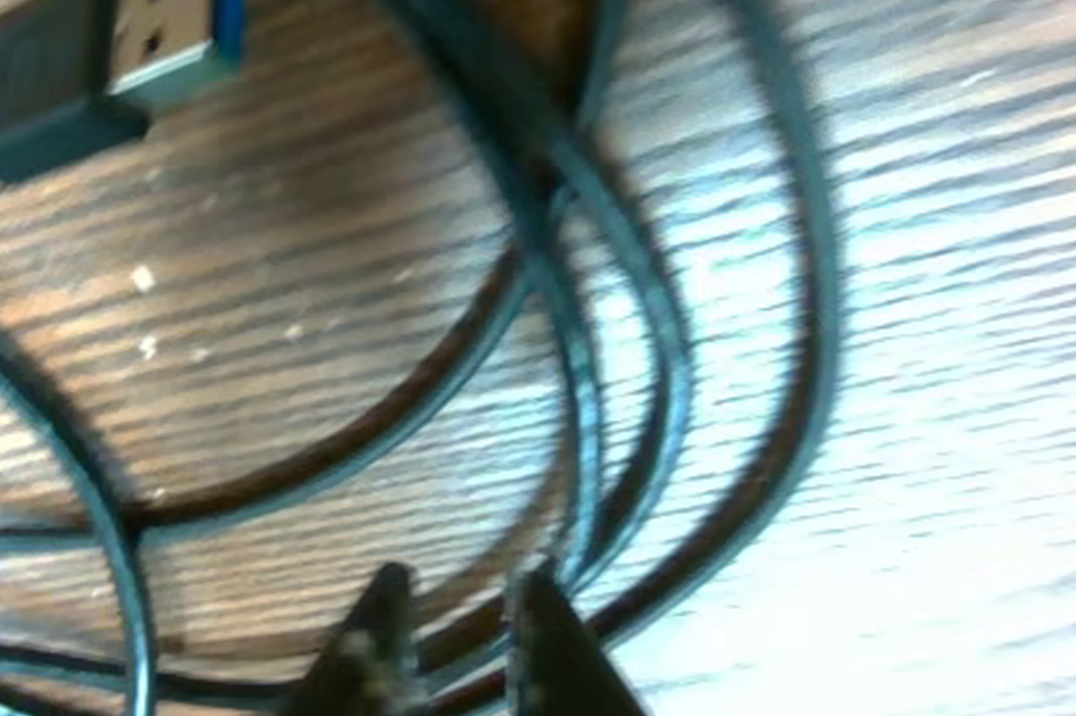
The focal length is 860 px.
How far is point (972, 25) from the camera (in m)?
0.082
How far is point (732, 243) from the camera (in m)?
0.097
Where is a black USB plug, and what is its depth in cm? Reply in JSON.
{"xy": [53, 82], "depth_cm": 7.9}
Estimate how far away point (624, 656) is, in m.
0.138
